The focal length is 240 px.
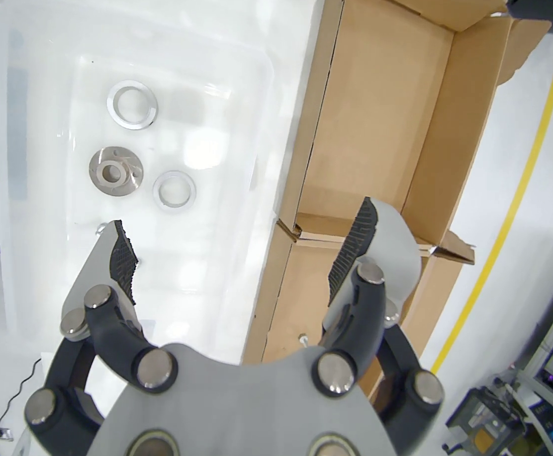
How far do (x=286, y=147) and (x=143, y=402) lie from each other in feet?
0.945

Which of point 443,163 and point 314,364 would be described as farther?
point 443,163

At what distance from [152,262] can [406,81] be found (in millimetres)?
416

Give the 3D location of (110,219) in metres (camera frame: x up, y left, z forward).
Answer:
(0.010, 0.199, 0.264)

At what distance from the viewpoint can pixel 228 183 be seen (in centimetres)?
29.3

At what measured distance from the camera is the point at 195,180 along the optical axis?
0.915 ft

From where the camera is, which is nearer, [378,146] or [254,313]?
[378,146]

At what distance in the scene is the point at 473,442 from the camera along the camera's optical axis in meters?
2.201

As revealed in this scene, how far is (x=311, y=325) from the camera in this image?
42.0 cm

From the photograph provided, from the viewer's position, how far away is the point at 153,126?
24.4 cm

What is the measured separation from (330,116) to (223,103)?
0.450 feet

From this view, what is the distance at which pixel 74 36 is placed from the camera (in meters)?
0.192

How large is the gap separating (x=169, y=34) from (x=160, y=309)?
1.112 ft

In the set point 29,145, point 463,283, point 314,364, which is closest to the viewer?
point 314,364

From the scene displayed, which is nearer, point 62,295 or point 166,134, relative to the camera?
point 166,134

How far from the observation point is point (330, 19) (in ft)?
0.742

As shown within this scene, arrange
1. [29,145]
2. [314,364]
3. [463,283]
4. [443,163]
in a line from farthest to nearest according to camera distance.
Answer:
[463,283] > [443,163] > [29,145] > [314,364]

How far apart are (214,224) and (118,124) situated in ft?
0.510

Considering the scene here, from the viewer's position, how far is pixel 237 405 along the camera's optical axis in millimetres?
54

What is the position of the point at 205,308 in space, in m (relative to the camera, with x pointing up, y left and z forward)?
(-0.117, 0.105, 0.346)

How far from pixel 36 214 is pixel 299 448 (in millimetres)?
342

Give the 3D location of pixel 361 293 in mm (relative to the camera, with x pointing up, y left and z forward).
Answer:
(-21, -26, 80)

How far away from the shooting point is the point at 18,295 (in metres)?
0.195
